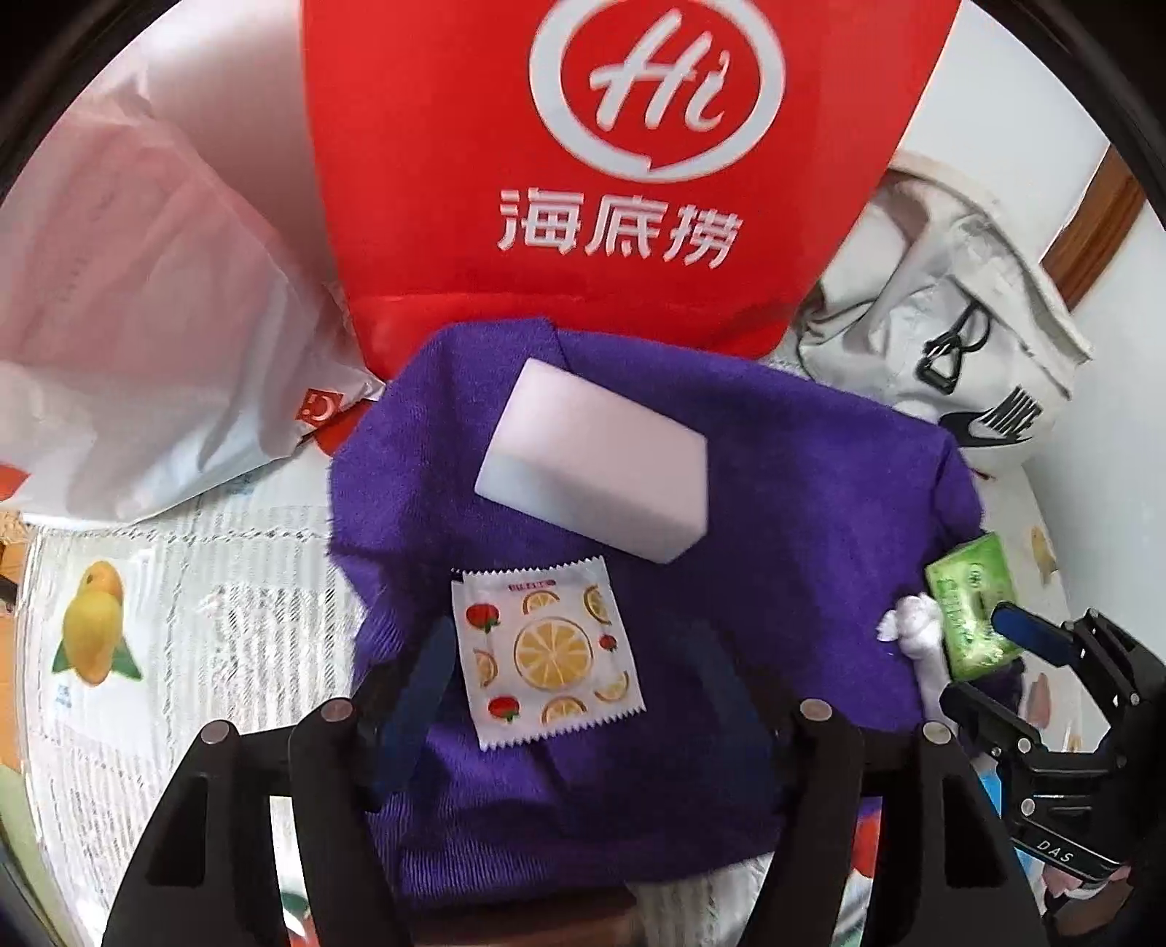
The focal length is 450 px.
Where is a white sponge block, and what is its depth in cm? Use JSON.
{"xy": [595, 467], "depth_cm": 15.3}
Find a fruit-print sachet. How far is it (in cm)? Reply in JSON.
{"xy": [554, 656], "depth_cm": 15.2}
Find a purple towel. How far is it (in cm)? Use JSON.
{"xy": [802, 525], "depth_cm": 20.7}
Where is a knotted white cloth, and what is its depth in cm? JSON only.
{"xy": [915, 627], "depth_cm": 17.0}
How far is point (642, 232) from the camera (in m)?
0.149
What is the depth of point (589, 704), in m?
0.147
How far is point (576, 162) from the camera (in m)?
0.119
